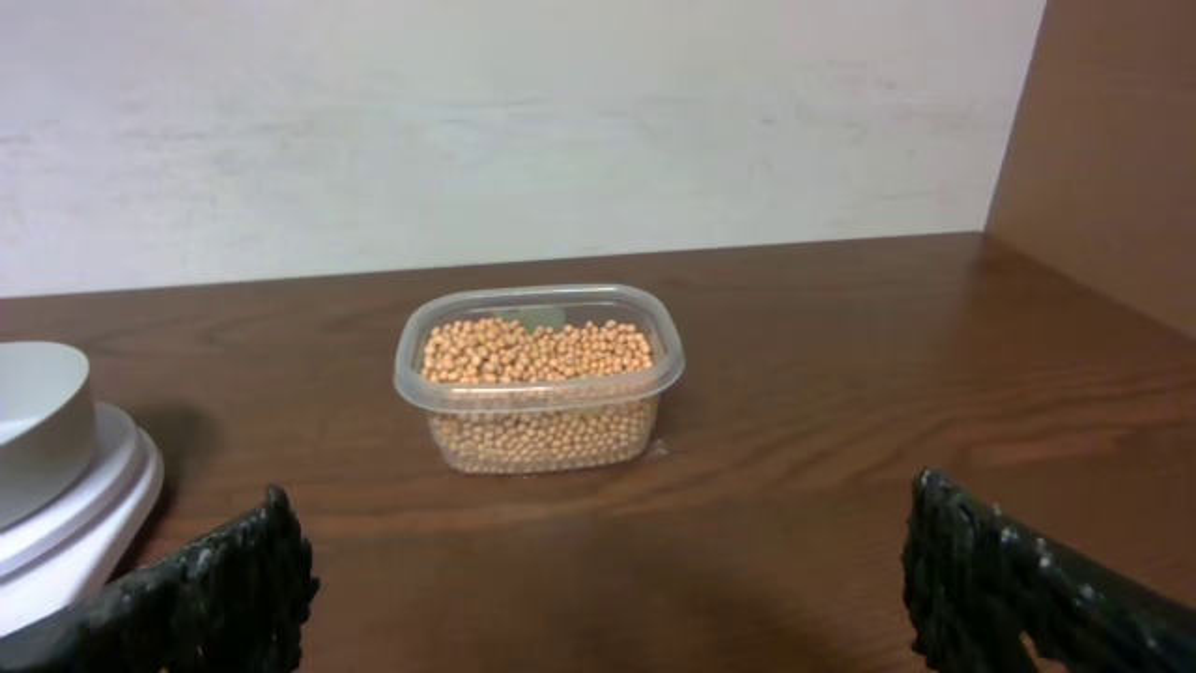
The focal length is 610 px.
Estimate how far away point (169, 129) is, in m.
0.514
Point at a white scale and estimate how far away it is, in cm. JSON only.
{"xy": [64, 544], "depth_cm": 27.8}
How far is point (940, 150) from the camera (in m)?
0.659
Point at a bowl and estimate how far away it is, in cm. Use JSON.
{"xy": [47, 408], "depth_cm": 27.2}
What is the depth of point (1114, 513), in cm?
32.8
